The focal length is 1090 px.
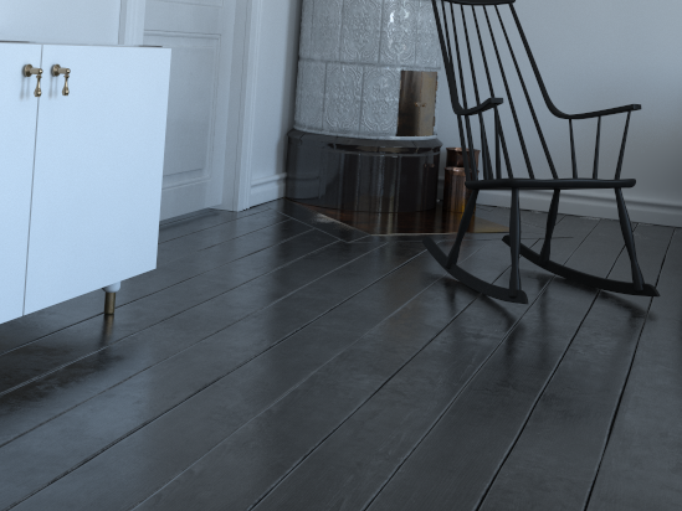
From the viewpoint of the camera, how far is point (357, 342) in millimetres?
2958

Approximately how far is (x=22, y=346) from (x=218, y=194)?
2170 millimetres

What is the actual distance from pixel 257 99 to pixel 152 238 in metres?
2.02

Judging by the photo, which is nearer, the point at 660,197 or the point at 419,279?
the point at 419,279

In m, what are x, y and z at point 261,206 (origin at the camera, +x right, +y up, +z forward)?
(-0.36, 0.23, 5.06)

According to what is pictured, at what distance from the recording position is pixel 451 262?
3.82 meters

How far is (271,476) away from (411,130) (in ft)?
10.6

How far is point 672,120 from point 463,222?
6.37ft

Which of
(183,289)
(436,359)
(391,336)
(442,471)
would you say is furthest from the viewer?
(183,289)

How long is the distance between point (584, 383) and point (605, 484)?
620 mm

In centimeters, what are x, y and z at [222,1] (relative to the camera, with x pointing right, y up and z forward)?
(-51, 108, 461)

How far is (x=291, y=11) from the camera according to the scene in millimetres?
5189

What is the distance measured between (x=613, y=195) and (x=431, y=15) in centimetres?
127

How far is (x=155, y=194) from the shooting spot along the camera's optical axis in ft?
9.97

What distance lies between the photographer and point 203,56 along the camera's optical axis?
4.51m

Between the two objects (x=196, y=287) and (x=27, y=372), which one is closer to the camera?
(x=27, y=372)

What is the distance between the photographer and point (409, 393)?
8.46 feet

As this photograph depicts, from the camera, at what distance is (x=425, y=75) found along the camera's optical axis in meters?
5.11

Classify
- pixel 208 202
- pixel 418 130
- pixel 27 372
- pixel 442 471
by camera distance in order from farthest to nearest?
1. pixel 418 130
2. pixel 208 202
3. pixel 27 372
4. pixel 442 471

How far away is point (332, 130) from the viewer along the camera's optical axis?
16.7 feet

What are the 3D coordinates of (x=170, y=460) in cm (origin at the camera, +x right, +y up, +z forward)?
(-31, -37, 212)

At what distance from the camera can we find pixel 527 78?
5.41 m
